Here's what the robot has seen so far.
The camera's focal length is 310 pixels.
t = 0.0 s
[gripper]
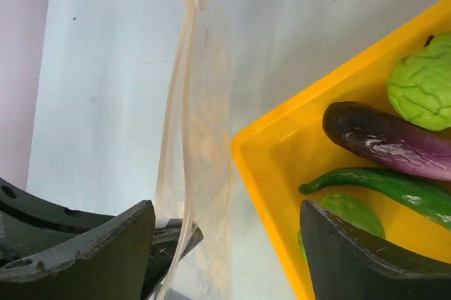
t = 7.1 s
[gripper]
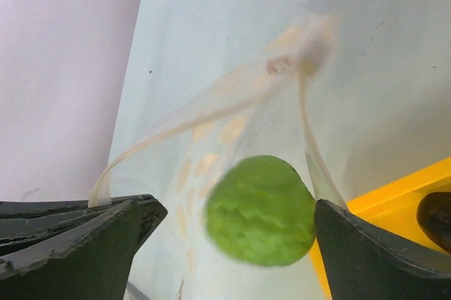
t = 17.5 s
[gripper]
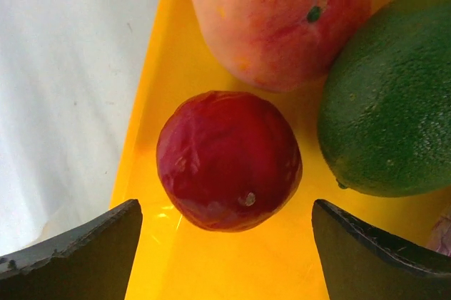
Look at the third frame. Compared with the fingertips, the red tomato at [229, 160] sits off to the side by 0.001 m right.
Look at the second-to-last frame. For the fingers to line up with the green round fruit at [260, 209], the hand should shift 0.016 m right.
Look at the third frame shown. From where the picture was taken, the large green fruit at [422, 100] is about 0.097 m away.
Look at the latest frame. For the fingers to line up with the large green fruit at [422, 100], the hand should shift 0.063 m right.
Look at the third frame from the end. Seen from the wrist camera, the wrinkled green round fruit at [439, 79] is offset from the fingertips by 0.148 m right.
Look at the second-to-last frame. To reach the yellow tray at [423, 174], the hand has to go right.
